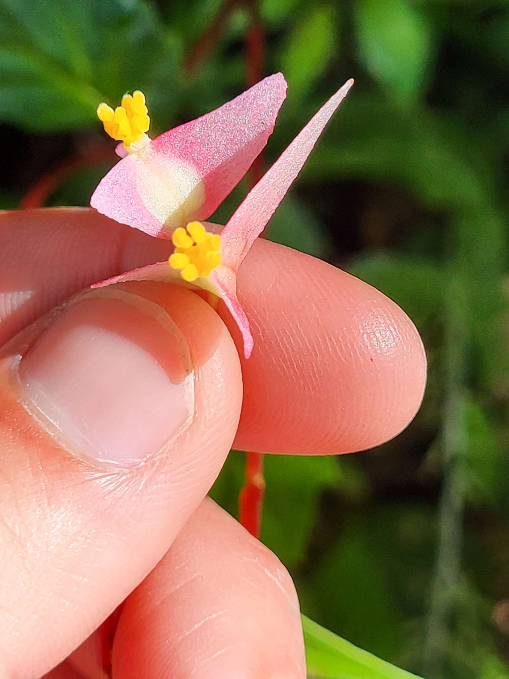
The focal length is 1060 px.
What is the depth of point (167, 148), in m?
0.080
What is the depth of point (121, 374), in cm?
8.2
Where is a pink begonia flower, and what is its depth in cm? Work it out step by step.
Position in the image: (202, 185)
Opposite edges: (100, 285), (351, 79)
Apparent size = √((351 − 100)² + (285 − 79)²) = 325 px
True size ≈ 2.4 cm
Distance from the camera = focal length × true size / apparent size = 1060 × 2.4 / 325 = 7.8 cm
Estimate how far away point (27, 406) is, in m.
0.082
